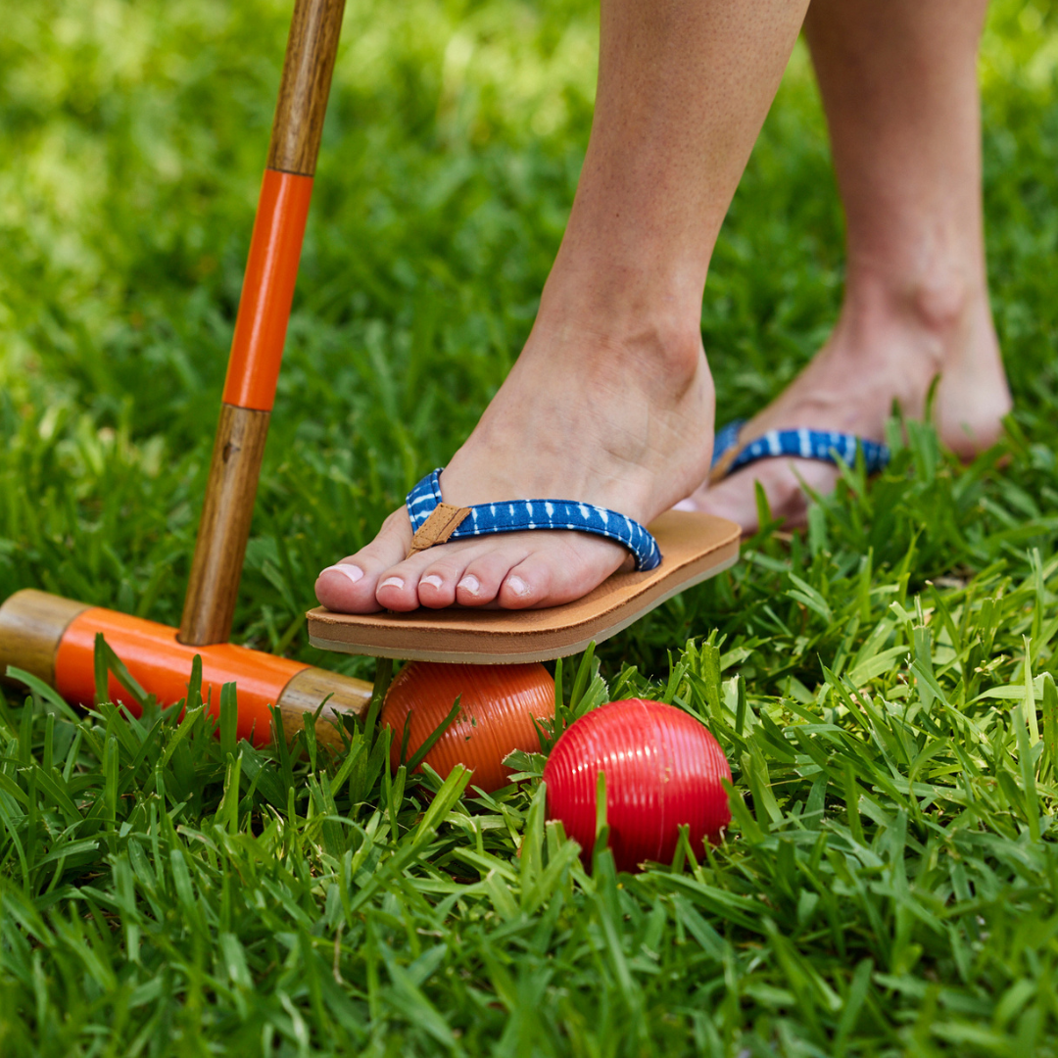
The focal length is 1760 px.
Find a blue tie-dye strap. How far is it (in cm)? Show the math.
Pixel: (537, 519)
Opposite edges: (408, 499), (655, 541)
Size in the image = √((655 − 408)² + (541 − 499)²) = 251 px
Actual size ≈ 11.1 cm
Distance from the camera = focal length × actual size ÷ size in the image = 1760 × 11.1 ÷ 251 = 77.8 cm
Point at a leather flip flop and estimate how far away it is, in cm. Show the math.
Pixel: (533, 629)
Opposite edges: (312, 632), (737, 540)
Size in the image = √((737 − 312)² + (632 − 540)²) = 435 px
Actual size ≈ 19.1 cm
Distance from the camera = focal length × actual size ÷ size in the image = 1760 × 19.1 ÷ 435 = 77.3 cm
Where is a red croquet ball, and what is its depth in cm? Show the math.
Pixel: (639, 781)
Opposite edges: (546, 764), (726, 795)
Size in the image = √((726 − 546)² + (795 − 764)²) = 183 px
Actual size ≈ 7.0 cm
Distance from the camera = focal length × actual size ÷ size in the image = 1760 × 7.0 ÷ 183 = 67.3 cm
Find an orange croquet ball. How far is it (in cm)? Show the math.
Pixel: (476, 718)
Opposite edges: (381, 718), (553, 712)
Size in the image = √((553 − 381)² + (718 − 712)²) = 172 px
Actual size ≈ 7.2 cm
Distance from the camera = focal length × actual size ÷ size in the image = 1760 × 7.2 ÷ 172 = 73.7 cm
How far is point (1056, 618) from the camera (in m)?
0.813
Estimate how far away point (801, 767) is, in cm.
71.8
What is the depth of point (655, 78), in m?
0.749
